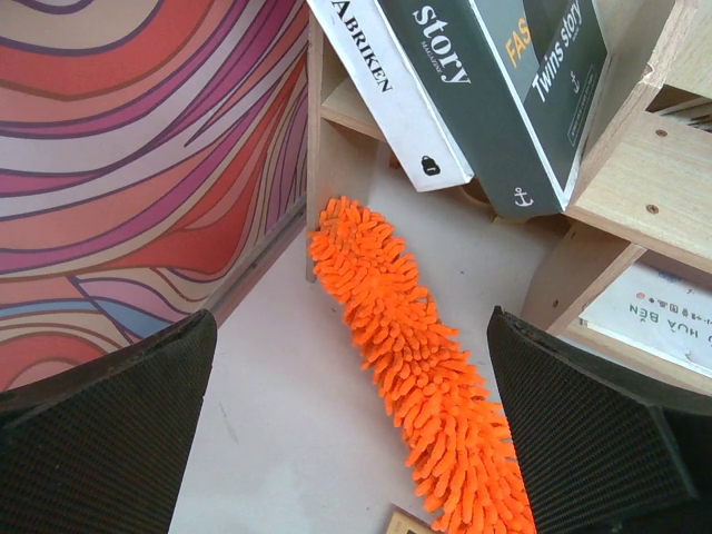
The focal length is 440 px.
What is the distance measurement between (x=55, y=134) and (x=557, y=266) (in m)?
0.450

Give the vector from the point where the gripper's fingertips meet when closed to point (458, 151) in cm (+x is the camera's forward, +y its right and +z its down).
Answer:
(9.5, 5.9, -8.2)

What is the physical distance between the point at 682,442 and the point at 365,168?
1.528ft

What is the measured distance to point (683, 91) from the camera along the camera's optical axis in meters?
0.349

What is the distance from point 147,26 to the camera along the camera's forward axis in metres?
0.309

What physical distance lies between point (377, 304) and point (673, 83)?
0.943ft

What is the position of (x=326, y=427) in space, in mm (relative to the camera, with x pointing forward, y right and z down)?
(433, -30, 160)

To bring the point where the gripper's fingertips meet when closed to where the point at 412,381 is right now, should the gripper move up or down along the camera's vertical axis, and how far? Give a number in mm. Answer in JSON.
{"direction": "down", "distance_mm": 74}

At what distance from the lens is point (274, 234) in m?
0.632

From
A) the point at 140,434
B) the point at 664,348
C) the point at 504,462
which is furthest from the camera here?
the point at 664,348

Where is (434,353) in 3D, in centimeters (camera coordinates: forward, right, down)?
(36.3, 6.5, 7.2)

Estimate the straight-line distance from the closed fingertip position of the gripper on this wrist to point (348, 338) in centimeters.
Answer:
34.8

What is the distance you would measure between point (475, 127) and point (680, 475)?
0.649 ft

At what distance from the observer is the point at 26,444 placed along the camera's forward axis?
6.4 cm

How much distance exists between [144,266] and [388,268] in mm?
238

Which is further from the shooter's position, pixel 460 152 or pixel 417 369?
pixel 417 369

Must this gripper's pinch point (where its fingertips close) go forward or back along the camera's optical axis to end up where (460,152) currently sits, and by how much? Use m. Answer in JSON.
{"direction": "forward", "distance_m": 0.096}

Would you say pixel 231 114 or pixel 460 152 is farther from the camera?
pixel 231 114

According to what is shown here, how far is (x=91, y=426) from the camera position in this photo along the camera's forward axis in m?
0.079

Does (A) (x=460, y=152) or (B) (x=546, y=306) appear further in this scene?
(B) (x=546, y=306)

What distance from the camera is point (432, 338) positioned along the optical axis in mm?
371

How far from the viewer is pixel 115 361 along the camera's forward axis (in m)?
0.098

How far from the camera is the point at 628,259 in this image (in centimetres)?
29.8

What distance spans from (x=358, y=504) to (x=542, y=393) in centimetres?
34.7

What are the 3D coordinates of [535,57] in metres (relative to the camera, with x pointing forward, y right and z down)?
(0.231, 0.096, -0.112)

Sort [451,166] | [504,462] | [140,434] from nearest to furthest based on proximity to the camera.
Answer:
[140,434] → [451,166] → [504,462]

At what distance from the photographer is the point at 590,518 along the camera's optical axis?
86mm
